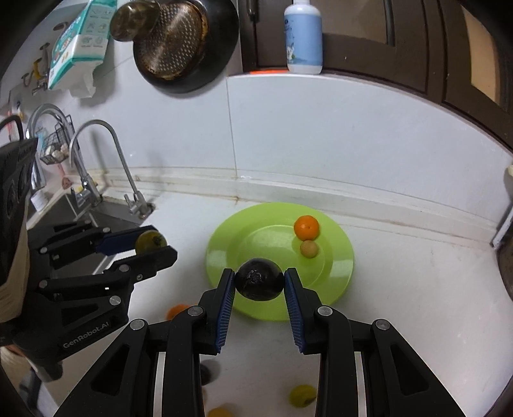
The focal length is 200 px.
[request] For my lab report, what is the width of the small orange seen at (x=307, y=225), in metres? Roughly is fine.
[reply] 0.04 m
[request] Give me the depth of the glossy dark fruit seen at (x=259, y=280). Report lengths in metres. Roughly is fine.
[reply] 0.11 m
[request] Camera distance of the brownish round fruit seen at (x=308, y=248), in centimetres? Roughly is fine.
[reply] 27 cm
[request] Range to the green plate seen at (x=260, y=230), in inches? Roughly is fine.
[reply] 13 in
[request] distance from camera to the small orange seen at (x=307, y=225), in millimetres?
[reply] 289 mm
